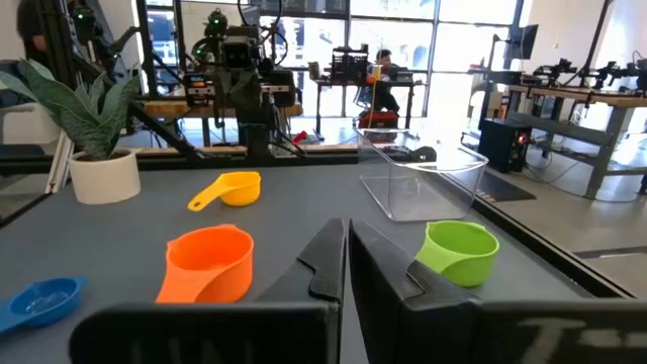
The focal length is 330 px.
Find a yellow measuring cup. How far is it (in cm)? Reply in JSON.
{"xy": [235, 187], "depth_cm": 55.6}
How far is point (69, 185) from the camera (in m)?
0.65
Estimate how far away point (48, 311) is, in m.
0.31
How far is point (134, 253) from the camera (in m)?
0.44
